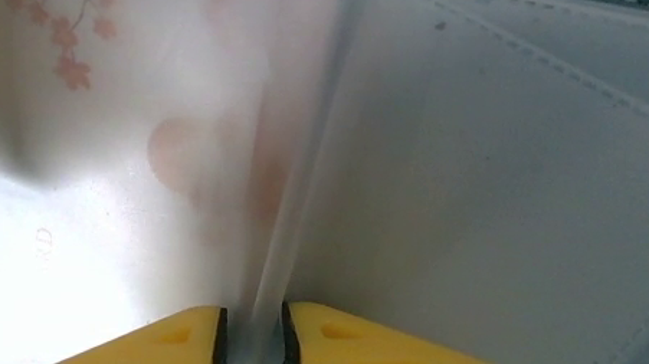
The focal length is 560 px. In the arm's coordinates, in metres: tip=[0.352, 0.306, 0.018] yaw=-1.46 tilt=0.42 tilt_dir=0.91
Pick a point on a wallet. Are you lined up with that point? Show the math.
Wallet: at (233, 105)
Spot straight below the gripper: (256, 330)
Offset right in the image ≈ -0.001 m
Offset up in the image ≈ 0.038 m
Image right, in the arm's axes = (cos(yaw), sin(yaw)) = (cos(-1.46), sin(-1.46)) = (0.111, -0.994)
Image up, in the arm's axes = (-sin(yaw), cos(yaw)) = (0.994, 0.111)
Move = offset right × image right + offset up × image up = -0.001 × (0.111, -0.994) + 0.038 × (0.994, 0.111) = (0.038, 0.005) m
Target = tip + move = (0.352, 0.306) + (0.038, 0.005) = (0.390, 0.311) m
Distance to move = √(0.038² + 0.005²) = 0.038 m
Lined up (within 0.02 m)? 0.038 ≥ 0.02, so no
